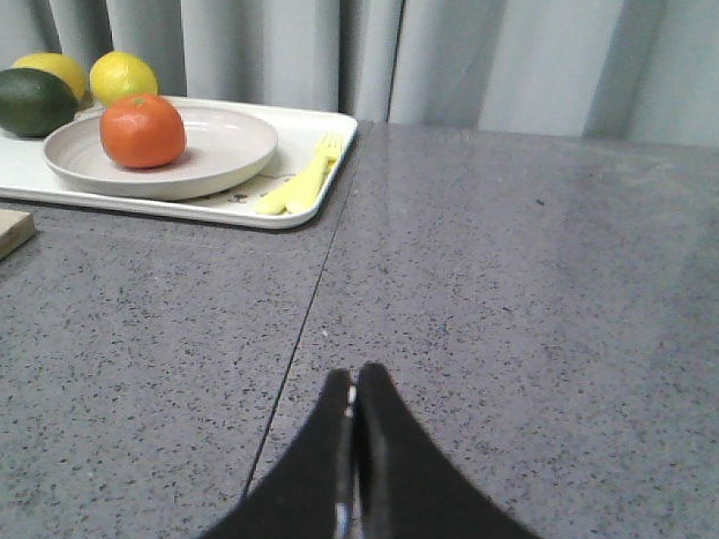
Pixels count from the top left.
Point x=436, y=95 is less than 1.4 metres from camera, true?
Yep.

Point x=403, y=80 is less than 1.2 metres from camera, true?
Yep.

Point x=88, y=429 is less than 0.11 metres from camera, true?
Nope.

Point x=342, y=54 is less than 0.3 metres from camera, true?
Nope.

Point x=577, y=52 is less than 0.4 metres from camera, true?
Nope.

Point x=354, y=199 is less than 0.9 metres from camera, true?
Yep.

